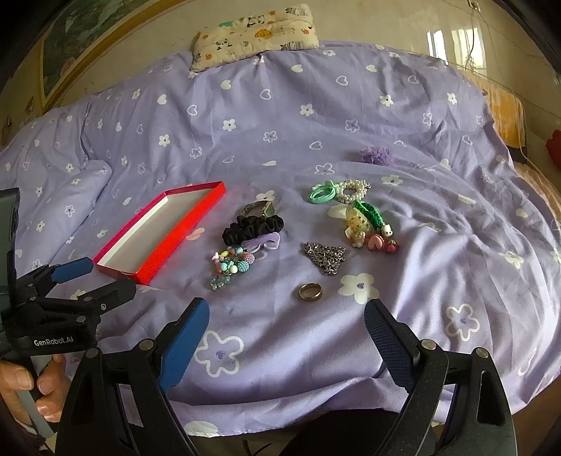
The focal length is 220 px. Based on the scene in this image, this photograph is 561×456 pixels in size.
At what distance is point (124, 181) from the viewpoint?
0.635m

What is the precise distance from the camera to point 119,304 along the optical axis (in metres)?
0.122

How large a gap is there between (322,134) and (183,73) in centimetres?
54.2

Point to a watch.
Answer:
(261, 208)

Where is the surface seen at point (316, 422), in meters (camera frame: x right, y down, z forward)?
(0.024, 0.140, 0.121)

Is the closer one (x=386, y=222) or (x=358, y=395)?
(x=358, y=395)

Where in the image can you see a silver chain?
[325, 257]

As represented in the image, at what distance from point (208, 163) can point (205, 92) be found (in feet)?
0.857

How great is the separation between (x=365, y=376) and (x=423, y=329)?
6.8cm

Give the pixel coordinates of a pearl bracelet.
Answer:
[352,191]

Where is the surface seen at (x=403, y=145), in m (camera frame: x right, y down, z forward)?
(0.336, -0.270, 0.504)

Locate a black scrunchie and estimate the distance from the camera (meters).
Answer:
(251,226), 0.290 meters

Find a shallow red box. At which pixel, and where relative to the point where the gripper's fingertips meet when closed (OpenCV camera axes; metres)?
(182, 224), offset (-0.180, -0.064, 0.218)

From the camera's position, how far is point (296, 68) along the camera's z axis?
0.516m

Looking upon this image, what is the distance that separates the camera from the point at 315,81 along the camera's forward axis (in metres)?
0.516

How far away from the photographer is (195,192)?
0.497m

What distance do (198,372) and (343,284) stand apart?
160 mm

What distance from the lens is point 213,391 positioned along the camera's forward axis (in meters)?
0.142

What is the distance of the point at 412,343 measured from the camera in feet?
0.219

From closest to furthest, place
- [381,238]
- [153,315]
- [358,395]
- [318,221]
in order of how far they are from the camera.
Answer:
[358,395], [153,315], [381,238], [318,221]

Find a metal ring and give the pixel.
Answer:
(310, 291)

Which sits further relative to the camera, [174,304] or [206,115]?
[206,115]

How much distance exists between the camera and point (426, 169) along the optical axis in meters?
0.388
